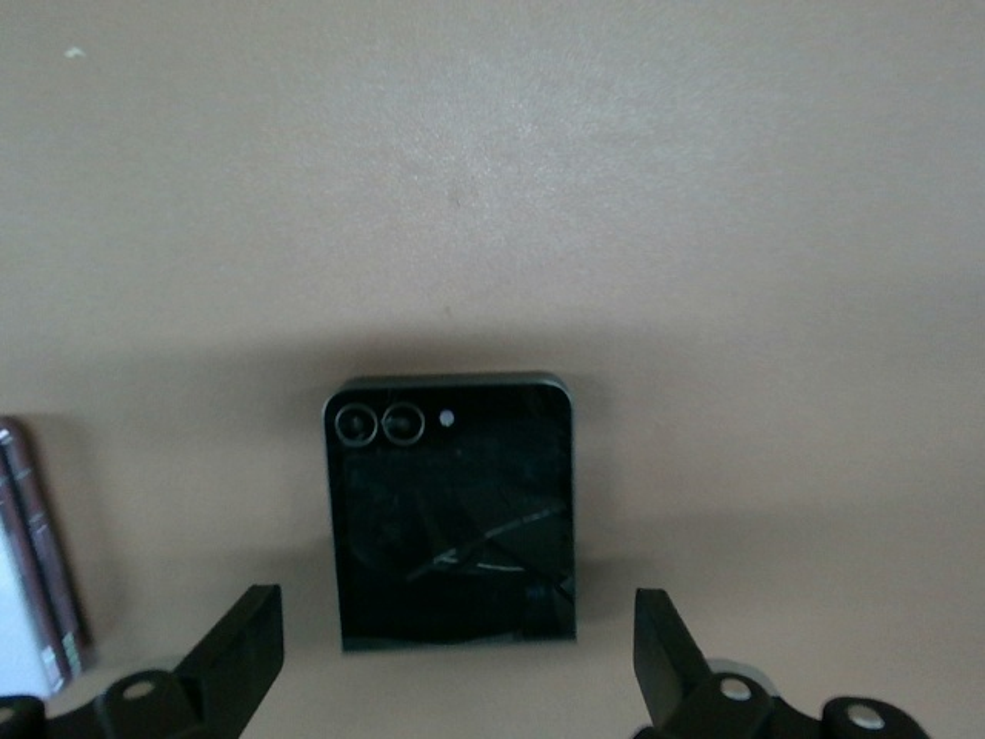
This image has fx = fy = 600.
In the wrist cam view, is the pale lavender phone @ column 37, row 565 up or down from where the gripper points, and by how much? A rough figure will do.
5 mm up.
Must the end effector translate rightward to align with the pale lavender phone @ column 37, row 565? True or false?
False.
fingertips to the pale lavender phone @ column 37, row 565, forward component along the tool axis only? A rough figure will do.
Roughly 12 mm.
